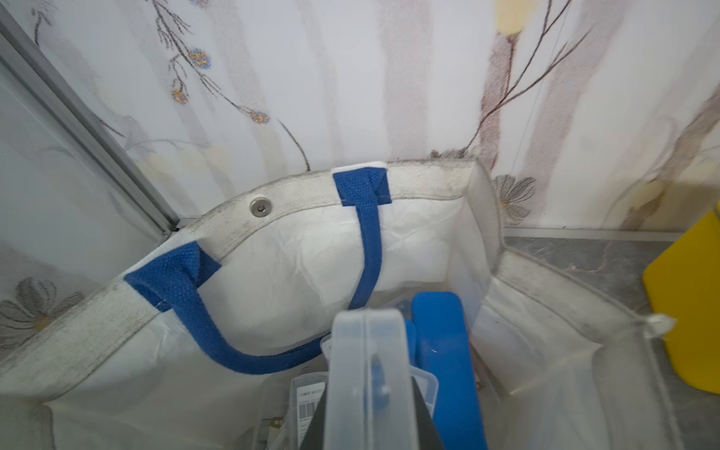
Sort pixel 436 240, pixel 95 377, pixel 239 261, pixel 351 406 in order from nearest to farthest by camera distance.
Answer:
pixel 351 406, pixel 95 377, pixel 239 261, pixel 436 240

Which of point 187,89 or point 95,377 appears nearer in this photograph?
point 95,377

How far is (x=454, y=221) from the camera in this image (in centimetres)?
21.3

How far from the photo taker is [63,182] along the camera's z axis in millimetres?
393

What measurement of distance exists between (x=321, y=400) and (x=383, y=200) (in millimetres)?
147

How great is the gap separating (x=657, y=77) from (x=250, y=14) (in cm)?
43.6

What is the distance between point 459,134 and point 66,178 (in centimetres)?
53.1

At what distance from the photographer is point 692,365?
26.7 centimetres

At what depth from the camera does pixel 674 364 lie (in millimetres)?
285

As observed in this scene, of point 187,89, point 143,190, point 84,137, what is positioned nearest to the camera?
point 187,89

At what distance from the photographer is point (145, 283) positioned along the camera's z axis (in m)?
0.153

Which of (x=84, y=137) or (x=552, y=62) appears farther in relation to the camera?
(x=84, y=137)

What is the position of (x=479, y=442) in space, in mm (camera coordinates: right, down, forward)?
(90, 153, 201)

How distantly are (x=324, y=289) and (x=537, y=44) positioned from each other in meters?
0.320

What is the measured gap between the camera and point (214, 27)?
31.1cm

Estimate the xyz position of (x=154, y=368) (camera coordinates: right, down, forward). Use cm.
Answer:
(-12.3, 8.1, 17.2)

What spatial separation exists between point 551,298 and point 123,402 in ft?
0.808

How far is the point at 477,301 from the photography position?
20.7 centimetres

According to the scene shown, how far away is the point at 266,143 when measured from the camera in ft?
1.340

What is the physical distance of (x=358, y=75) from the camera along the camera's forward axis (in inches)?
12.79

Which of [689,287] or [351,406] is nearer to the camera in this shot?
[351,406]

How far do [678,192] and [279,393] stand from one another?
57.8cm

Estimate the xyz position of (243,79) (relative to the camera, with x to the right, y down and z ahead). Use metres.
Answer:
(-0.140, -0.164, 0.347)
